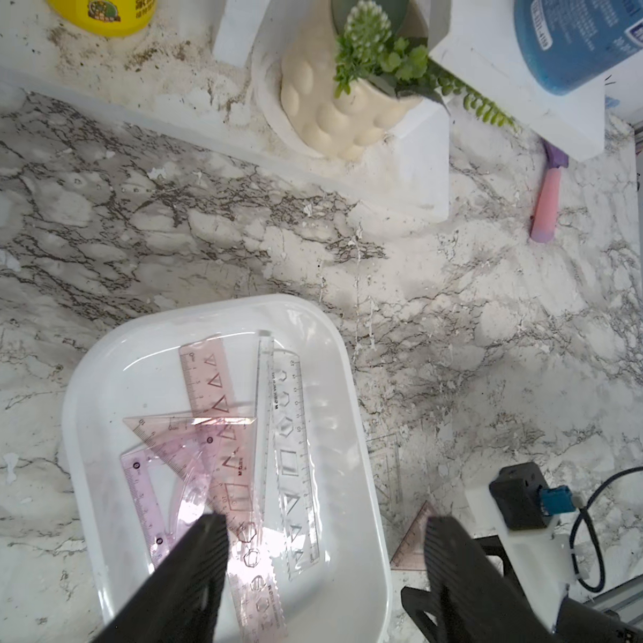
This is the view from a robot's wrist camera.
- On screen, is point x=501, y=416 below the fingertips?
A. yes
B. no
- B.
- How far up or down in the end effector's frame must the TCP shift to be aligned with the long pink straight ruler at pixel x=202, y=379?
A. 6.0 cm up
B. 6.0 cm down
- B.
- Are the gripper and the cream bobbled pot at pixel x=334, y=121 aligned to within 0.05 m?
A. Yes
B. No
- B.
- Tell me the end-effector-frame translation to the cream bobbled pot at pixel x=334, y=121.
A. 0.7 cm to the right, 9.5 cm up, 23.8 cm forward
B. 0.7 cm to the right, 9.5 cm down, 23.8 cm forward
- A.
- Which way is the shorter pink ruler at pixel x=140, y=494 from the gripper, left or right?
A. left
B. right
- A.
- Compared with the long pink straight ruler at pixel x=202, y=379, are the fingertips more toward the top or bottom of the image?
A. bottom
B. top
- A.
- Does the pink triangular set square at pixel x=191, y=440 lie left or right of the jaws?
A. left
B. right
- A.
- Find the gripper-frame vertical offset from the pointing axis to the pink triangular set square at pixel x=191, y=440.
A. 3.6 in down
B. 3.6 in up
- A.
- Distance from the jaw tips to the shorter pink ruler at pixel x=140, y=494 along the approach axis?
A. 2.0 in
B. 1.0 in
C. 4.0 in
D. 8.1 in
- C.
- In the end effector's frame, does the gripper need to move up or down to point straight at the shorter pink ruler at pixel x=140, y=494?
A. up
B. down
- B.
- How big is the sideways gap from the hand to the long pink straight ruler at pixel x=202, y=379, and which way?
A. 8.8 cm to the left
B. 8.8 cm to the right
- A.
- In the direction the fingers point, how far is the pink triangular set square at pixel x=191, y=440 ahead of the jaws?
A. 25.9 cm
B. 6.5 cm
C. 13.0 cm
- C.
